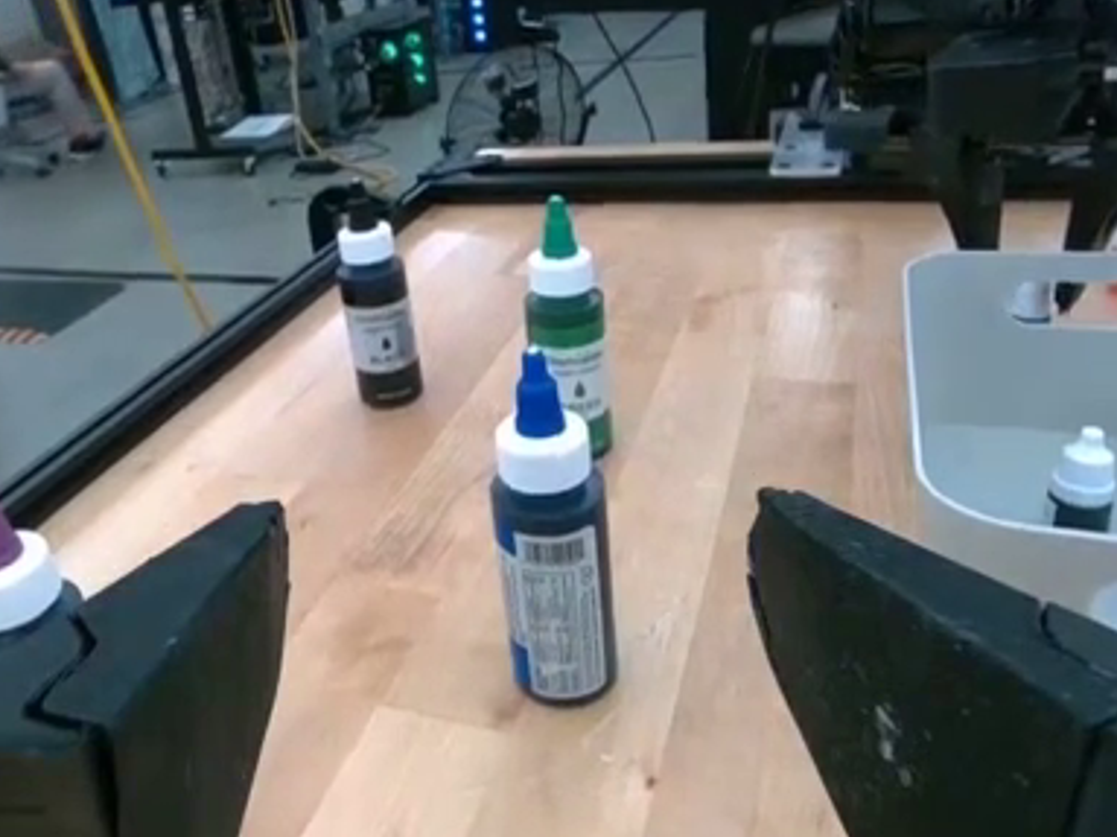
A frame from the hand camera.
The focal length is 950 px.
**Left or right: which way does the purple-tipped bottle at (13, 596) travel to reach the blue bottle at (549, 485) in this shot?**
right

**Quick check: is the blue bottle at (549, 485) more than 6 centimeters wide? Yes or no?**
no

